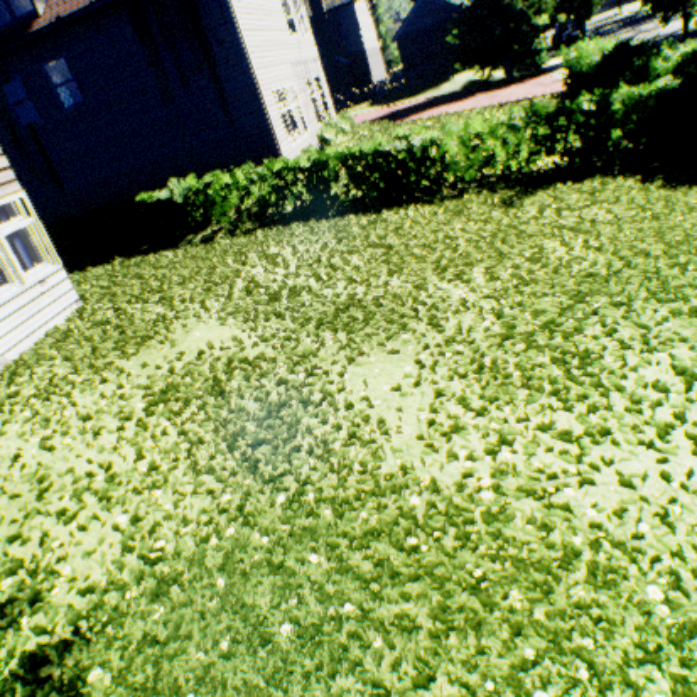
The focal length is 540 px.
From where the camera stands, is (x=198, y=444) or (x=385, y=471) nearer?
(x=385, y=471)

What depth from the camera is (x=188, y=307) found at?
948 cm

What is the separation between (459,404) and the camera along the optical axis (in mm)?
5808

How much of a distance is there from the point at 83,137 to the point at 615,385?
1890 centimetres

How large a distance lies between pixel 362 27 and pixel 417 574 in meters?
44.9

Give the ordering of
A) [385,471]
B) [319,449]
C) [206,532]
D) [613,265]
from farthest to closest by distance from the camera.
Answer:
[613,265] > [319,449] > [385,471] > [206,532]

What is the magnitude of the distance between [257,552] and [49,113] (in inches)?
757

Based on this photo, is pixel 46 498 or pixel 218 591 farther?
pixel 46 498

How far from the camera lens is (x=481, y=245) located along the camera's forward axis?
960 cm

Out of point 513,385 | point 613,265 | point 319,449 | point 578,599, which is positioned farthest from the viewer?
point 613,265

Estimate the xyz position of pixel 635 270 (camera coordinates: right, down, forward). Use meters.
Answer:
(3.90, -1.10, 7.80)

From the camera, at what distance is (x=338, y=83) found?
4078 cm

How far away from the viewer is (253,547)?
4.50 meters

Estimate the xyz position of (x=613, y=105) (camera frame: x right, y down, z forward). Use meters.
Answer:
(5.71, -5.34, 12.02)

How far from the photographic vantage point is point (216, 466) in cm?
550

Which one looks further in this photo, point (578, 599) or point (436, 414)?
point (436, 414)

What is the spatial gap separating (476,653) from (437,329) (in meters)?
4.22

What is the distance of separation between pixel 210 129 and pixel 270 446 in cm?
1480

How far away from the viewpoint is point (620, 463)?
4.82 m

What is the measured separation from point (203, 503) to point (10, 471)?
2849 millimetres

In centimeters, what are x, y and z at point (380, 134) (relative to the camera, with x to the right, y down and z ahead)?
(122, -868, 2139)

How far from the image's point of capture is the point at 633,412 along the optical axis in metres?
5.27

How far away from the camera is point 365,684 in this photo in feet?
11.4
